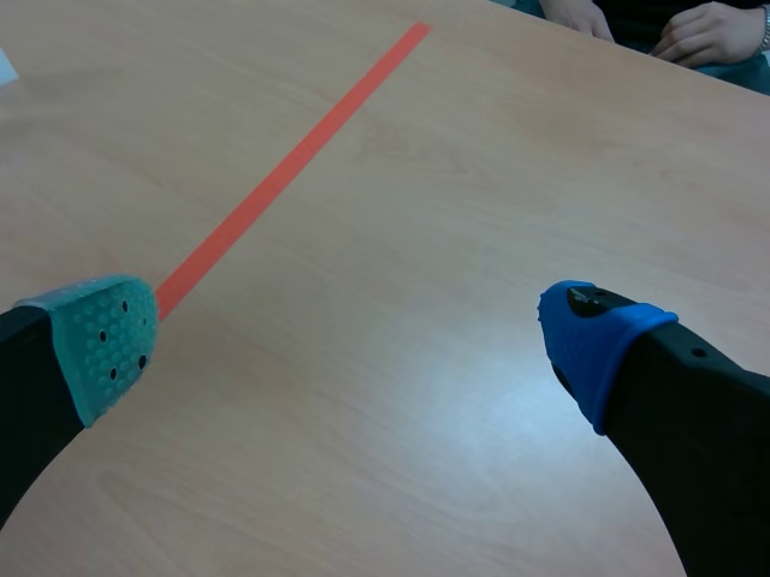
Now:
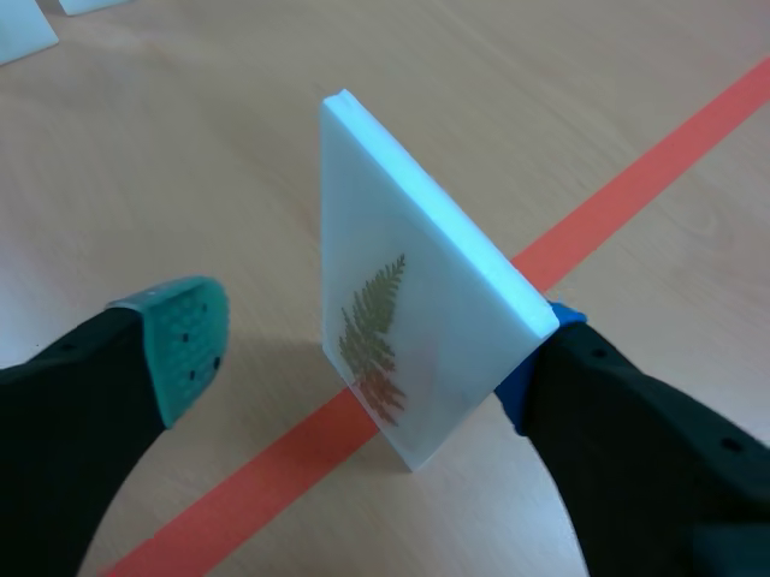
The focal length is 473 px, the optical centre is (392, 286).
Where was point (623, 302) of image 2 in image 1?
[332, 175]
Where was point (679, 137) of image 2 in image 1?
[353, 92]
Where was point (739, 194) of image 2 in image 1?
[385, 113]
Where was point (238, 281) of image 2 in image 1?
[130, 219]
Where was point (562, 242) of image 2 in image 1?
[298, 157]
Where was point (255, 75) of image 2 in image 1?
[101, 115]
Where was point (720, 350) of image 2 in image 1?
[380, 183]
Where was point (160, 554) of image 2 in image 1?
hidden
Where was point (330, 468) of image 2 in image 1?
[203, 279]
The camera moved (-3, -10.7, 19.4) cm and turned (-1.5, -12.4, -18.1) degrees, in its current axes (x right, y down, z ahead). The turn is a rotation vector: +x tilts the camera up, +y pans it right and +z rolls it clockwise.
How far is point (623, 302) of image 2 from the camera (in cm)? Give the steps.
Same point in image 1: (332, 175)
Lens distortion: small
Without the rotation = (332, 175) rotated by (1.5, 12.4, 18.1) degrees = (473, 164)
Parallax in x = 473 - 623 = -150 px
Pixels from centre = 473 - 392 = 81 px
Depth = (focal length · move right - pixels from centre · move ahead) / parallax = (473 · (-3) - 81 · 19.4) / (-150) = (-1419 - 1571.4) / (-150) = -2990.4 / (-150) = 19.9 cm
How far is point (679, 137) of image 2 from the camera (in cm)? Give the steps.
Same point in image 1: (353, 92)
Lens distortion: small
Without the rotation = (353, 92) rotated by (1.5, 12.4, 18.1) degrees = (521, 87)
Parallax in x = 521 - 679 = -158 px
Pixels from centre = 521 - 392 = 129 px
Depth = (focal length · move right - pixels from centre · move ahead) / parallax = (473 · (-3) - 129 · 19.4) / (-158) = (-1419 - 2502.6) / (-158) = -3921.6 / (-158) = 24.8 cm
